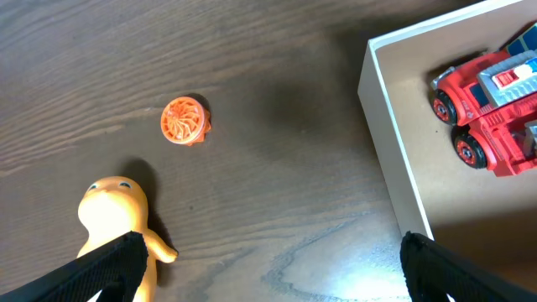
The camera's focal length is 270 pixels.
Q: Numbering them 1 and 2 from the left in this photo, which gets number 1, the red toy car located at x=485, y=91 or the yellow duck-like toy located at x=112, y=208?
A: The yellow duck-like toy.
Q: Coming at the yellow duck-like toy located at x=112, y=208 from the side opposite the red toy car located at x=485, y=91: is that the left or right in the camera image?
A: Left.
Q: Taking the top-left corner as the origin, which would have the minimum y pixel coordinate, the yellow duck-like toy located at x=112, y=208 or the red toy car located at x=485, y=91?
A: The red toy car.
